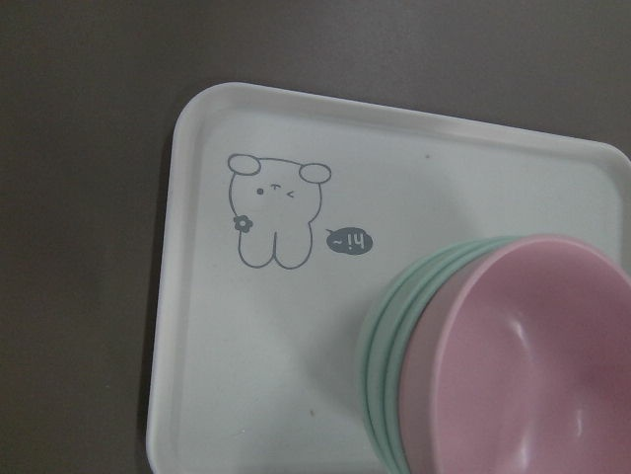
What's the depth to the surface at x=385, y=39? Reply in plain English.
28.4 cm.
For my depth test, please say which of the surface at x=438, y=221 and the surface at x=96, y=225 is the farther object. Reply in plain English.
Looks like the surface at x=438, y=221.
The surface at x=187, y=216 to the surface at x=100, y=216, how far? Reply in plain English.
4.4 cm or so.
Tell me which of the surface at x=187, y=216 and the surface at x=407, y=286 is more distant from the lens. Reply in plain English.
Farther: the surface at x=187, y=216
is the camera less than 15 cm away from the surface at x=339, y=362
no
